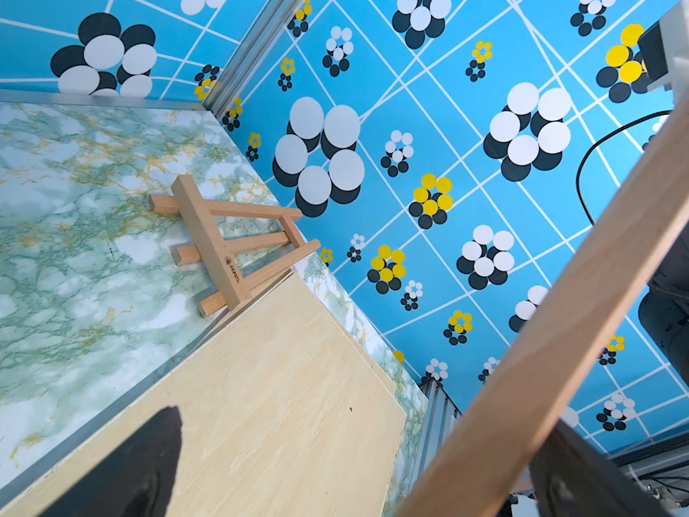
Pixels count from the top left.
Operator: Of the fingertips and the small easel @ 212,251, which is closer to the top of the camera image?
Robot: The small easel @ 212,251 is nearer the top of the camera image than the fingertips.
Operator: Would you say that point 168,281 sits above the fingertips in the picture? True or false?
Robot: True.
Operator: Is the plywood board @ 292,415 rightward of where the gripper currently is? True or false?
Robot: False
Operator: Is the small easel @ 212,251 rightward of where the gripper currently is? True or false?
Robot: False
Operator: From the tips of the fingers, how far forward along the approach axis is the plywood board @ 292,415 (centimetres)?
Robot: Looks like 24.4 centimetres.
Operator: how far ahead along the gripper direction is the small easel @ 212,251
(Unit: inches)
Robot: 13.6 inches forward.
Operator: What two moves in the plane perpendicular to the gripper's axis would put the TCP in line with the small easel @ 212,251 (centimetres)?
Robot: You'd move 17.9 centimetres left and 15.1 centimetres down.
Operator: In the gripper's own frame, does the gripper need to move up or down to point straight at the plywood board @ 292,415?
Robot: Move down.
